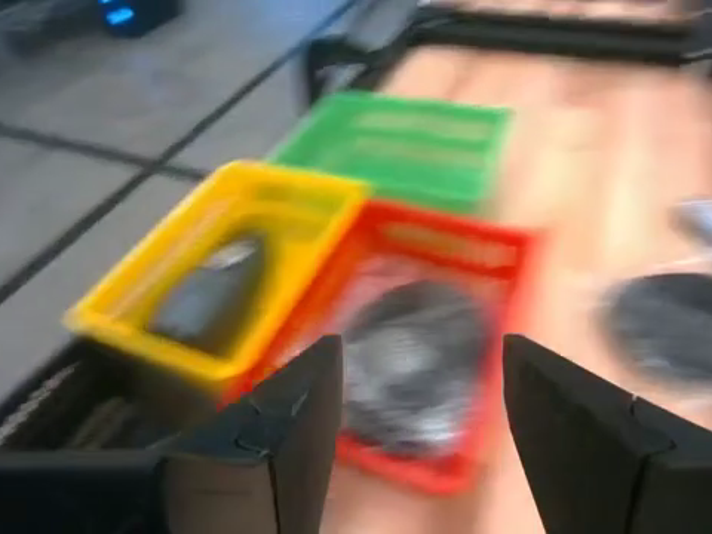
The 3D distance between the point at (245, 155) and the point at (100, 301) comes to 1890 millimetres.
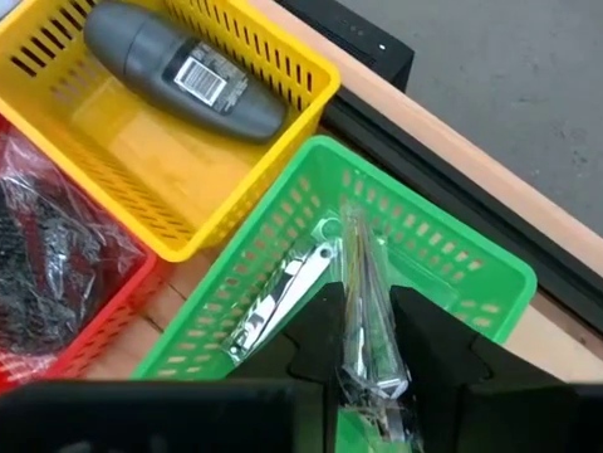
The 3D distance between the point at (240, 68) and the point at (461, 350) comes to 203 millimetres.
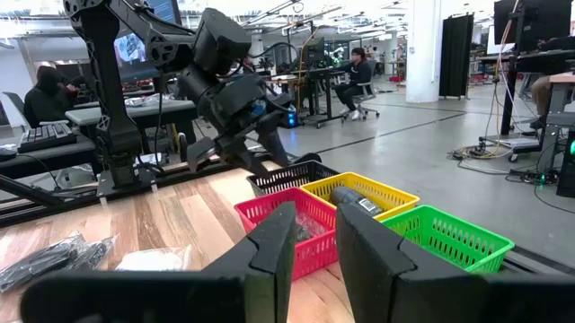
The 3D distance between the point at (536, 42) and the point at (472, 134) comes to 1478 millimetres.
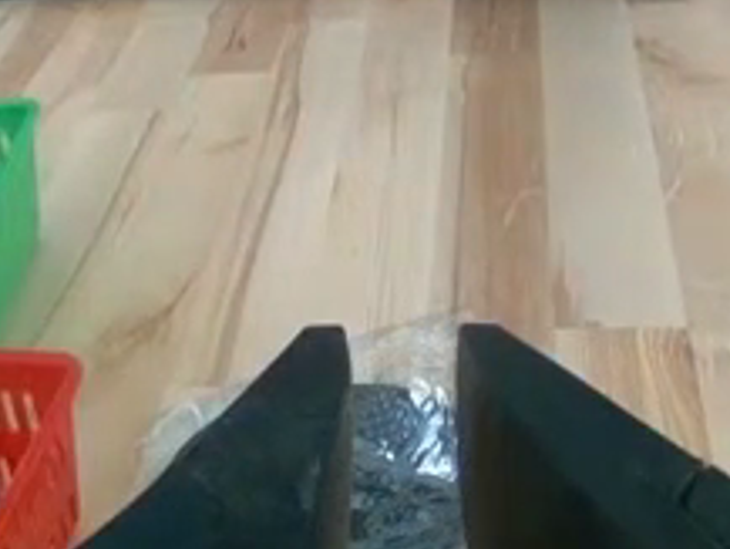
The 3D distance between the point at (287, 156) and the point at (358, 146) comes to 32 millimetres.
